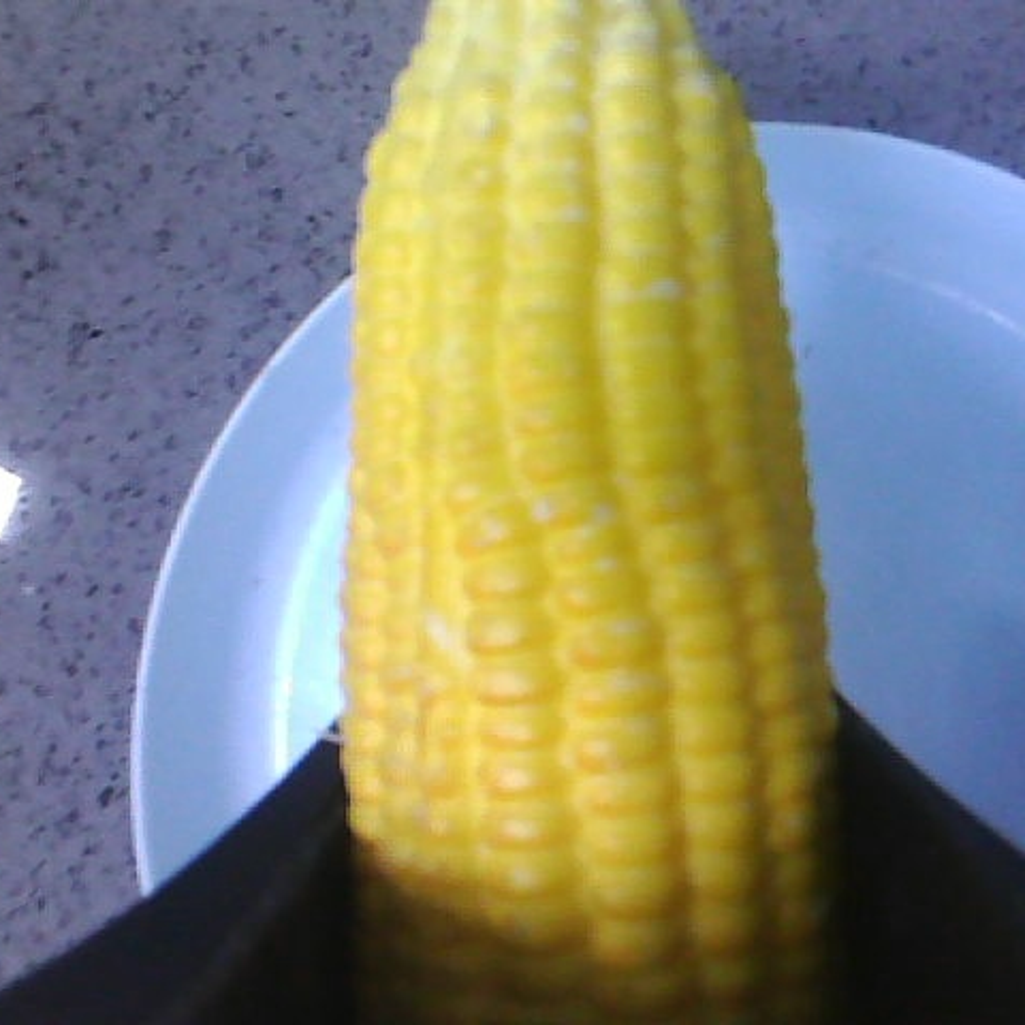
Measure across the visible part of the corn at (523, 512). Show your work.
Real size ~ 4.0 cm
Endpoints: (353, 512), (810, 512)
Size in the image = 810 - 353 = 457 px
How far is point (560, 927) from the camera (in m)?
0.077
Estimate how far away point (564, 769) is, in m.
0.078
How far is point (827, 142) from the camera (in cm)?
16.4
